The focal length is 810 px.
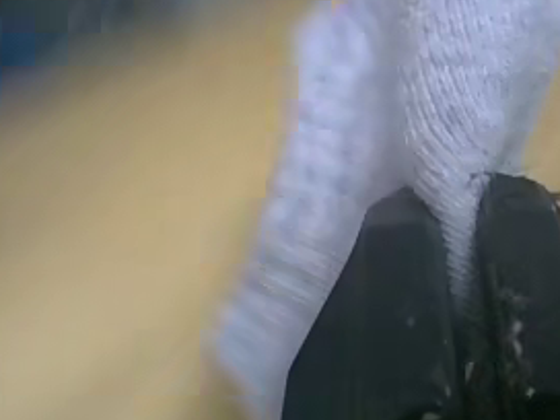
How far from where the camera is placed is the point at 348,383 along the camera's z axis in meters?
0.067

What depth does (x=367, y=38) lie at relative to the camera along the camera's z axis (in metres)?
0.110

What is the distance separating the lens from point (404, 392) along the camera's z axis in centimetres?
6.4

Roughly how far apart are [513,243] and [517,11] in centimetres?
3.2

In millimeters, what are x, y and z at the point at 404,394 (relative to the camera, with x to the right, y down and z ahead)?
(10, 14, 64)

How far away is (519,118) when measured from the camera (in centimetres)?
9.4

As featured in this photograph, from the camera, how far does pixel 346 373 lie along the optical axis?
6.8 centimetres

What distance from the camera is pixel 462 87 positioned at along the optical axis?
0.091 meters

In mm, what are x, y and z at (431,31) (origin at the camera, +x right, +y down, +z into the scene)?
(18, -21, 93)

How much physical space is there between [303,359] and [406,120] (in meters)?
0.034

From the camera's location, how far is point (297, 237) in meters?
0.118

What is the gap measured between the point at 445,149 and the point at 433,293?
0.075 ft

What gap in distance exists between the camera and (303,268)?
11.6 cm

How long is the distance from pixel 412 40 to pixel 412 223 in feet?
0.082

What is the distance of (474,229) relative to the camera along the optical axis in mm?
86

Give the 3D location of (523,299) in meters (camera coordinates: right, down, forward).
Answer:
(0.021, 0.008, 0.069)
